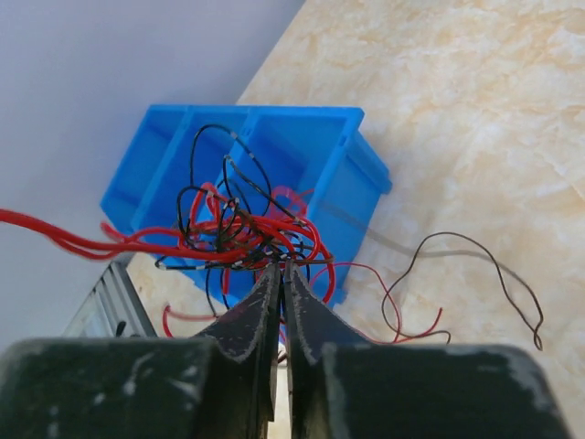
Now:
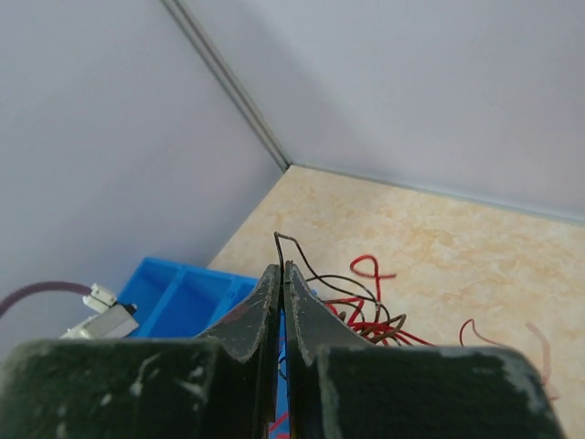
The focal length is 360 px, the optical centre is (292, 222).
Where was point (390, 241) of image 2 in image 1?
[477, 43]
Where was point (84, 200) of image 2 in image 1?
[51, 24]
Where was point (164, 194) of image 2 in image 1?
[158, 15]
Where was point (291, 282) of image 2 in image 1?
on the gripper
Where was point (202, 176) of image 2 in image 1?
out of view
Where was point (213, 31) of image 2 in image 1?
out of view
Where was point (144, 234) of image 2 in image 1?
[144, 74]
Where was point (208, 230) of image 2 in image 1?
[225, 68]
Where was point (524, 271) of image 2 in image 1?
out of view
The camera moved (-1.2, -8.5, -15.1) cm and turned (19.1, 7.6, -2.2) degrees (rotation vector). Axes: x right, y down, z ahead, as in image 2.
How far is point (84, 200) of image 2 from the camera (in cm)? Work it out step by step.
In image 1: (51, 24)
Lens distortion: small
Without the rotation = (51, 24) rotated by (-19.1, -7.6, 2.2) degrees = (17, 140)
Shift in x = 17 − 84 = -67 px
Pixels from centre = 17 − 292 = -275 px
Depth = (focal length × move right − pixels from centre × move ahead) ÷ shift = (360 × (-1.2) − (-275) × (-15.1)) ÷ (-67) = (-432 − 4152.5) ÷ (-67) = -4584.5 ÷ (-67) = 68.4 cm
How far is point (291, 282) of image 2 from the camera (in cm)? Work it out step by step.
In image 1: it moves with the camera, so can't triangulate
Depth by eye ≈ 11.8 cm
